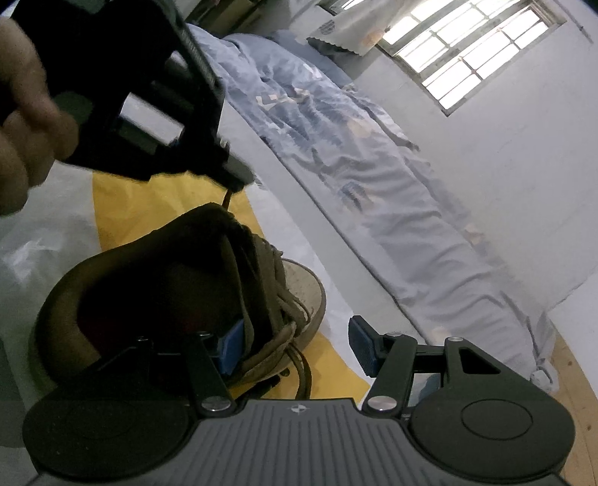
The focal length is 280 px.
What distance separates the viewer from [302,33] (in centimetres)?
120.4

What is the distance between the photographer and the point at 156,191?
0.240 m

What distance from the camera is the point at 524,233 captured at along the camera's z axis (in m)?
1.031

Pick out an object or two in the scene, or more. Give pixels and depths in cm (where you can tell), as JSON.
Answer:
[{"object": "barred window", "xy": [467, 51]}, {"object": "brown shoe", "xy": [154, 285]}, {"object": "blue patterned quilt", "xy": [358, 149], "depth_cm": 77.6}]

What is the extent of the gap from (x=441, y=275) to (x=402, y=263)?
0.452 ft

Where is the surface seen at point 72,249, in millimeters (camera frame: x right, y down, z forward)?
(-165, 3, 157)

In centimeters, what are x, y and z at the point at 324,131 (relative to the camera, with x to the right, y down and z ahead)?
(7.2, -32.2, 76.9)

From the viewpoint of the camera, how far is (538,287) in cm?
103.2

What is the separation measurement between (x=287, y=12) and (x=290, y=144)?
46.86 inches

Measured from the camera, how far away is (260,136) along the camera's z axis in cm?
57.7

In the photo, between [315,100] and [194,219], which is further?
[315,100]

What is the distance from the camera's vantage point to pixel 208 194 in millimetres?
295

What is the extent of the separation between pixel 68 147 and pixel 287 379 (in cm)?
24.3

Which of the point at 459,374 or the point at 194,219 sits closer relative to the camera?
the point at 459,374

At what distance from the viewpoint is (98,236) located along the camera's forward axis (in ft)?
0.596

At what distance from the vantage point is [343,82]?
1.109 m

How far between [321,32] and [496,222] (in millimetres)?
1225

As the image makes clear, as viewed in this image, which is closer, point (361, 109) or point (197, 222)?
point (197, 222)
